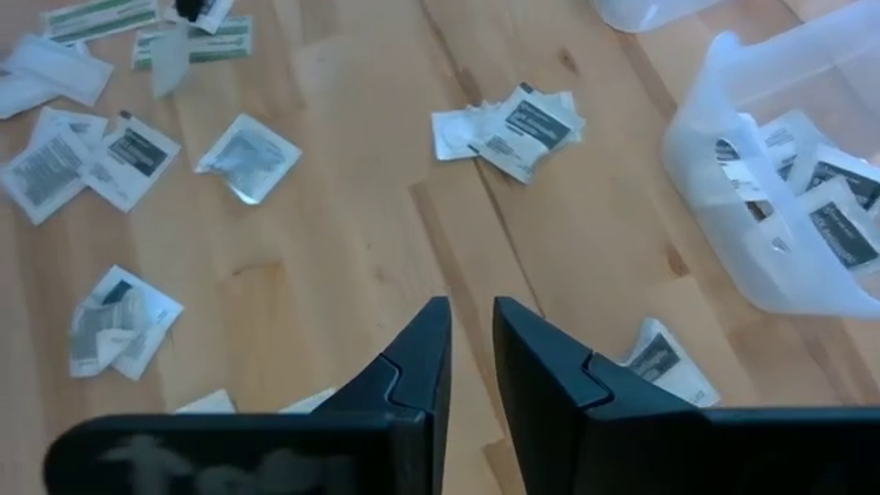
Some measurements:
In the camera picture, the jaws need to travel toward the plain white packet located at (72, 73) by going up.
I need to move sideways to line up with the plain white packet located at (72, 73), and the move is 0.276 metres to the left.
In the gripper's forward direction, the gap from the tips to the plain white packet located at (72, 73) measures 0.248 metres.
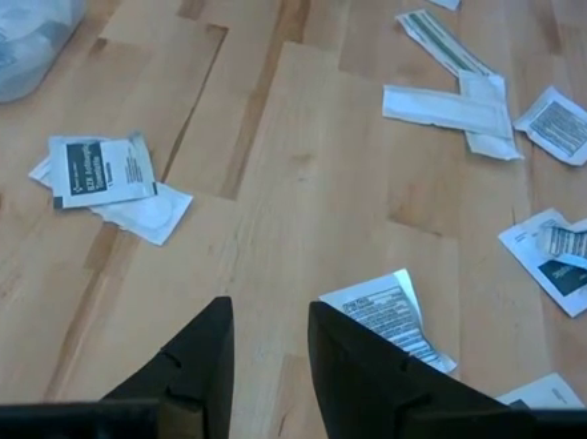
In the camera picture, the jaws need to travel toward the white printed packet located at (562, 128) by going up.
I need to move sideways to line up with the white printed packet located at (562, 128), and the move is 0.218 metres to the right.
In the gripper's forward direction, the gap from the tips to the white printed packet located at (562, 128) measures 0.214 metres.
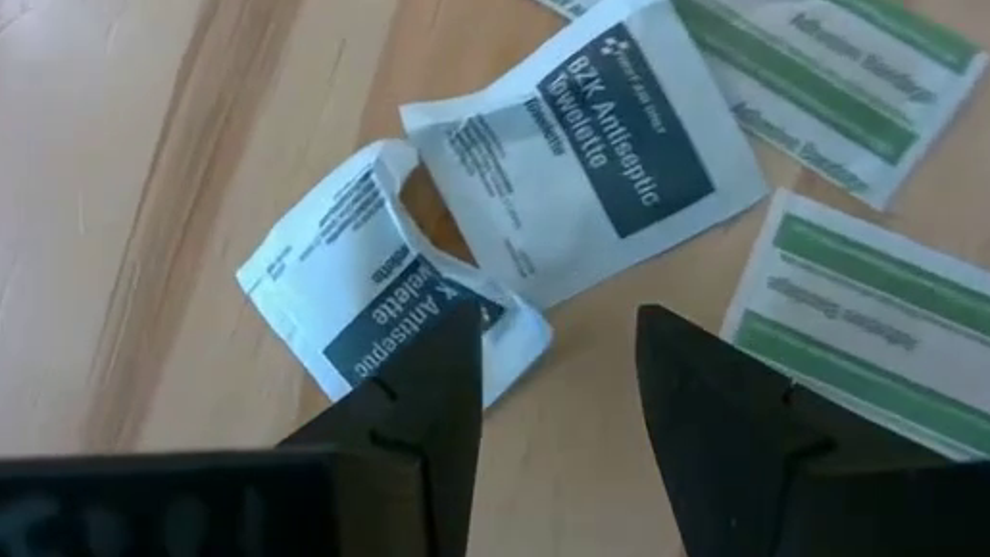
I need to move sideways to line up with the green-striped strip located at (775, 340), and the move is 0.040 metres to the right.
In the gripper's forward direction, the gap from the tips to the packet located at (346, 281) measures 0.016 metres.
